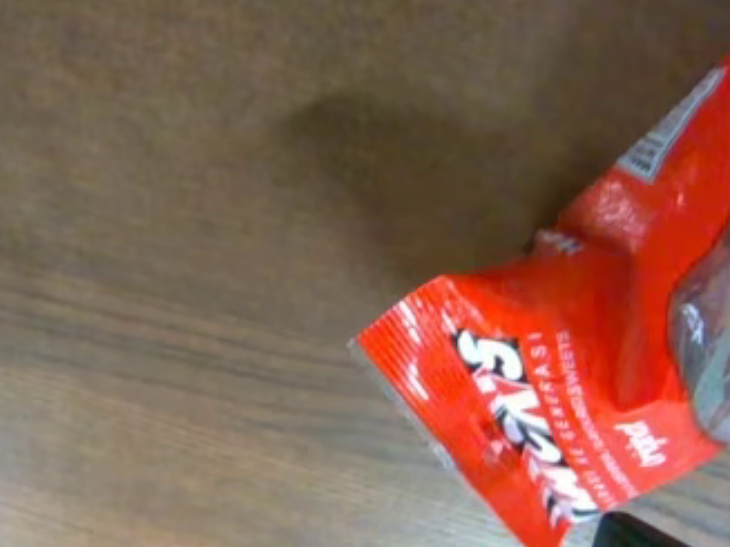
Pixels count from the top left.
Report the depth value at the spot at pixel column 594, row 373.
7.6 inches.
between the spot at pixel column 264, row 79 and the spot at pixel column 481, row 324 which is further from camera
The spot at pixel column 264, row 79.
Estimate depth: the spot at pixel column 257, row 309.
9.5 inches.
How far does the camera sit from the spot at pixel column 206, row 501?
10.0 inches.
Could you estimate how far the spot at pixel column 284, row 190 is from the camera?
9.2 inches.
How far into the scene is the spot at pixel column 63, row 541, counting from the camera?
10.0 inches.
